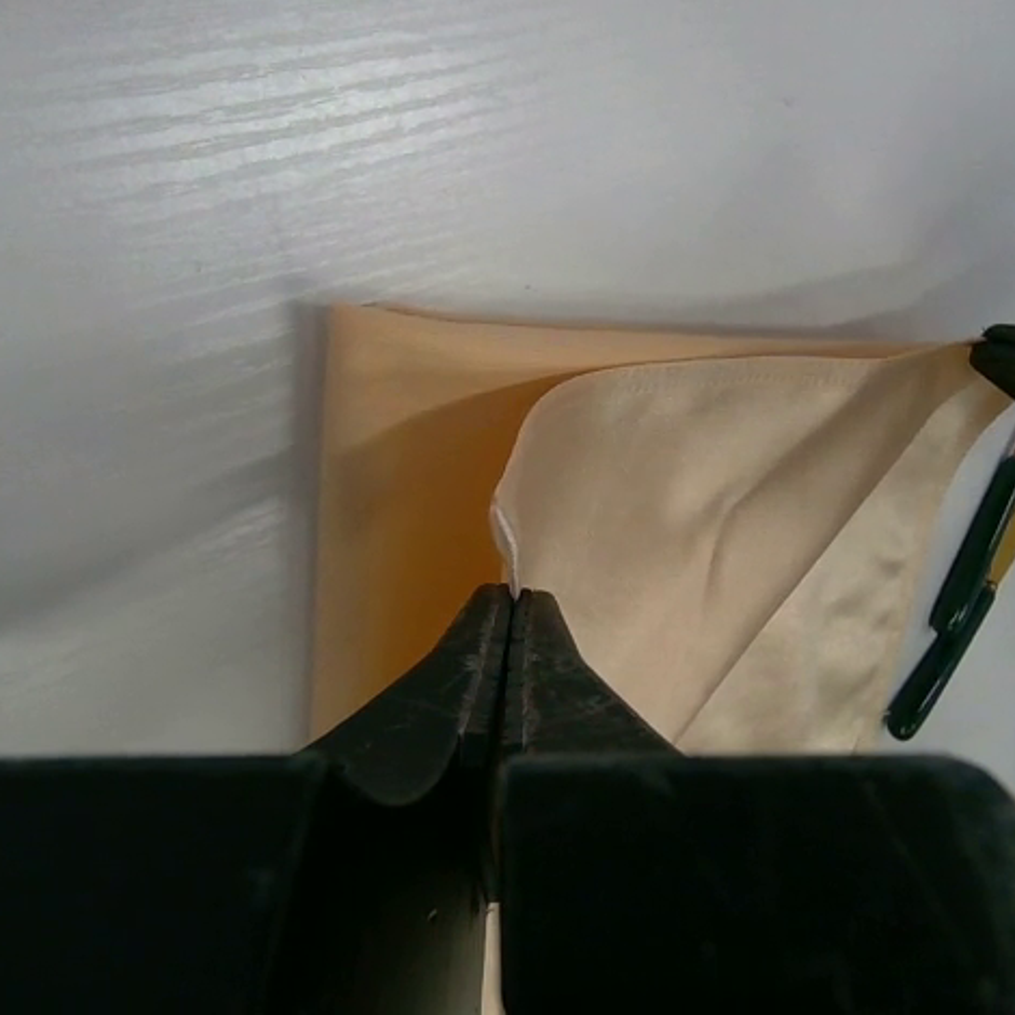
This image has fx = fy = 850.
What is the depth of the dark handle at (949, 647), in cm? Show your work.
Actual size ≈ 8.2 cm
Endpoints: (892, 733), (992, 584)
Size in the image = √((992 − 892)² + (733 − 584)²) = 179 px
Depth = focal length × actual size ÷ size in the image = 850 × 8.2 ÷ 179 = 38.9 cm
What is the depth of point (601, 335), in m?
0.206
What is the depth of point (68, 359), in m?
0.140
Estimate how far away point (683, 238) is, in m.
0.215
